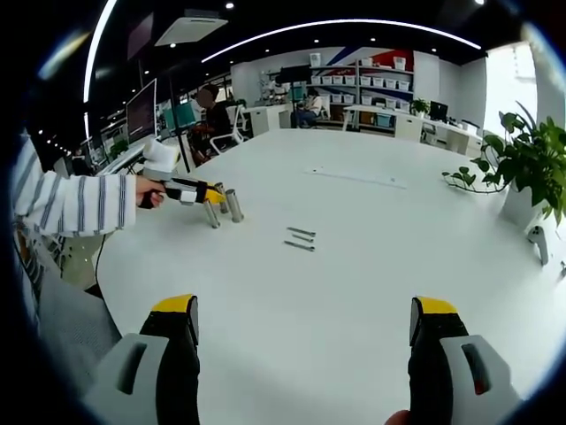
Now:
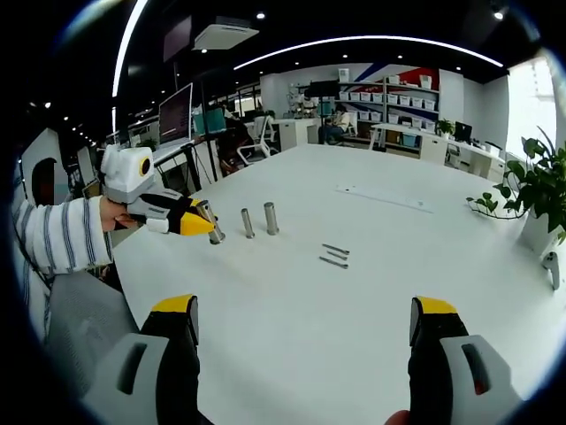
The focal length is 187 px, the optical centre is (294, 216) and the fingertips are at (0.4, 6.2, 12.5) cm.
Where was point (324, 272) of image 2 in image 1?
[289, 257]
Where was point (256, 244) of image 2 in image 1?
[220, 233]
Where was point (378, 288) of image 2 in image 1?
[347, 270]
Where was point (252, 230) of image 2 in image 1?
[217, 219]
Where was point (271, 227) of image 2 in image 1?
[236, 214]
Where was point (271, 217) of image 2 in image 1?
[233, 204]
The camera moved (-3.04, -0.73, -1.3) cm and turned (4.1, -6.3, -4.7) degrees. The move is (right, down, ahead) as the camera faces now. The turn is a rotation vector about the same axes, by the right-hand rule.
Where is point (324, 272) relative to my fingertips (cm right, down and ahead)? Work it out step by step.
In image 1: (289, 257)
Lens distortion: too large to triangulate
Depth by eye ≈ 28.2 cm
Right of the camera ≈ 4.7 cm
Down from the camera ≈ 8.9 cm
From the fingertips = (right, down, depth) - fingertips = (4.7, 8.9, 28.2) - (0.4, 6.2, 12.5) = (4.3, 2.7, 15.7) cm
Is that point where the fingertips would close? no
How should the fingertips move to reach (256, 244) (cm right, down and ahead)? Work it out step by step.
In image 1: (220, 233)
Lens distortion: too large to triangulate
Depth by eye ≈ 35.4 cm
Right of the camera ≈ -7.3 cm
Down from the camera ≈ 5.6 cm
From the fingertips = (right, down, depth) - fingertips = (-7.3, 5.6, 35.4) - (0.4, 6.2, 12.5) = (-7.7, -0.6, 22.9) cm
Is that point where the fingertips would close? no
